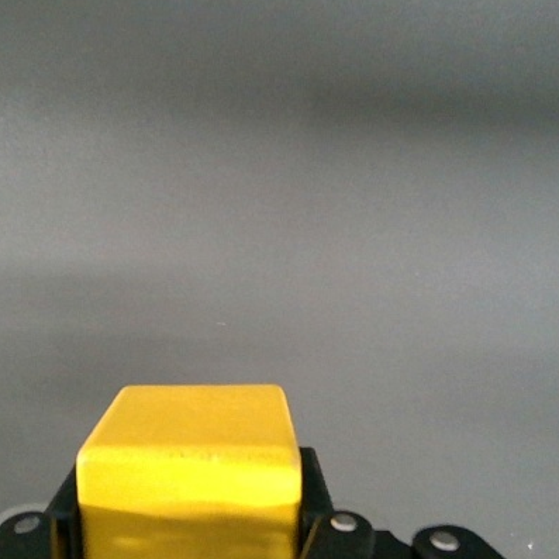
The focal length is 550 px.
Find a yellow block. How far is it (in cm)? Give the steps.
Location: (189, 470)
Endpoints: (80, 506), (299, 506)
Size in pixels = 299 - 80 = 219 px
Real size ≈ 4.8 cm
Depth = focal length * real size / size in pixels = 550 * 4.8 / 219 = 12.1 cm
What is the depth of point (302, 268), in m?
0.40
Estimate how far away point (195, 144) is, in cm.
38.8
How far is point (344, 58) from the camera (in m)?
0.37
